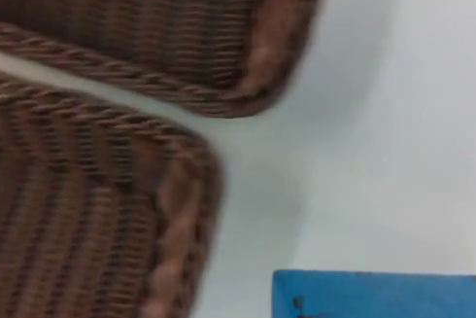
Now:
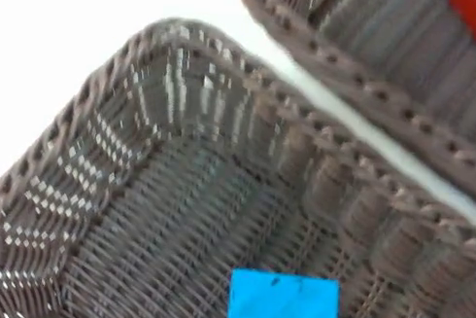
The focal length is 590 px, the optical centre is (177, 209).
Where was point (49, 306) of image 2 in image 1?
out of view
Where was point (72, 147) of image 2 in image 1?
out of view
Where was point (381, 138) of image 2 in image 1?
[20, 60]
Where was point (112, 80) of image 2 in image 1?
out of view
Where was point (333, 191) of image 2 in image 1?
out of view
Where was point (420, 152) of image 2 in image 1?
[5, 51]
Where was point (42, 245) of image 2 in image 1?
out of view
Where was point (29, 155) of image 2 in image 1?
out of view
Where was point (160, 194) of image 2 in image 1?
out of view
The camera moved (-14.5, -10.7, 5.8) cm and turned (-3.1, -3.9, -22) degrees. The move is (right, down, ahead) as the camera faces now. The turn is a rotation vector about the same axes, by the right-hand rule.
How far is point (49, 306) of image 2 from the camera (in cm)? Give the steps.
In image 1: out of view, so can't triangulate
Depth by eye ~ 32.3 cm
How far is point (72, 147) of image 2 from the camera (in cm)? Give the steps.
In image 1: out of view, so can't triangulate
Depth by eye ~ 29.8 cm
